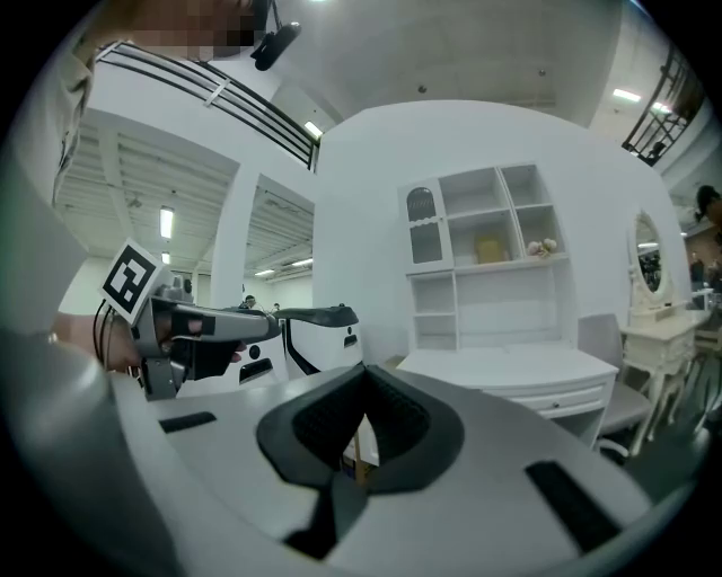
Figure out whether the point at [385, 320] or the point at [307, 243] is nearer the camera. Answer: The point at [385, 320].
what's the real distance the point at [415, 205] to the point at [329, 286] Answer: 1.08 metres.
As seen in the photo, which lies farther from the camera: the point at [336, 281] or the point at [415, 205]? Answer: The point at [336, 281].
